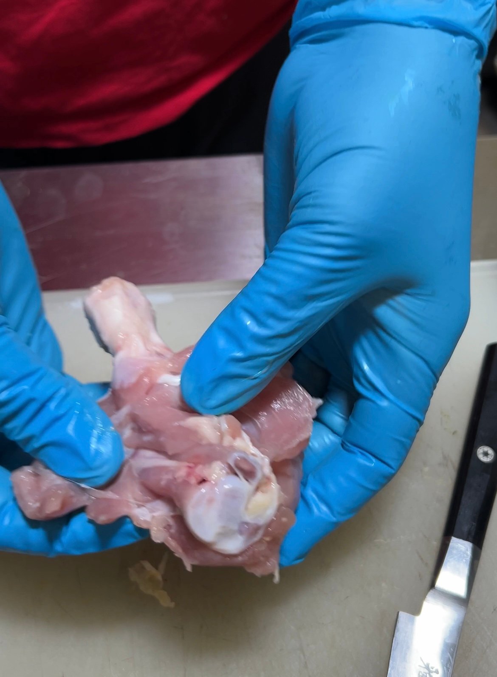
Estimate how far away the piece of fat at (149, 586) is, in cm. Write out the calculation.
Edges: (128, 569), (174, 604)
Actual span ≈ 2.5 cm
Span in pixels = √((174 - 128)² + (604 - 569)²) = 58 px
Focal length ≈ 770 px
Depth = focal length × actual span / span in pixels = 770 × 2.5 / 58 = 33.2 cm
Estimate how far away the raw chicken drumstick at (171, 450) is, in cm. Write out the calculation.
Edges: (11, 473), (277, 558)
Actual span ≈ 10.3 cm
Span in pixels = √((277 - 11)² + (558 - 473)²) = 279 px
Depth = focal length × actual span / span in pixels = 770 × 10.3 / 279 = 28.4 cm
